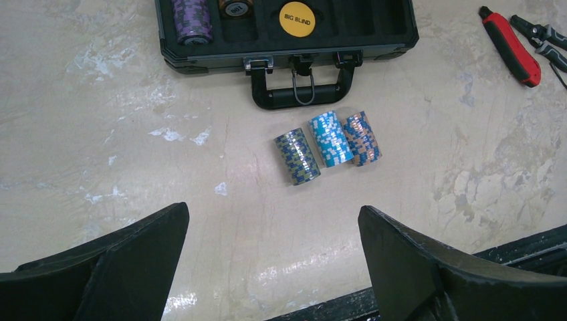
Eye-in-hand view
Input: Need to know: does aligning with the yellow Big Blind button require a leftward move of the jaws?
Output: Nope.
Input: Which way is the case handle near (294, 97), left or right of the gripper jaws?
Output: Right.
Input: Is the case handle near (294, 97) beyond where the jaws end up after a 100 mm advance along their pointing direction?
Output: Yep.
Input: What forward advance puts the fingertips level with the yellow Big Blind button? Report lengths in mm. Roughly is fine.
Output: 309 mm.
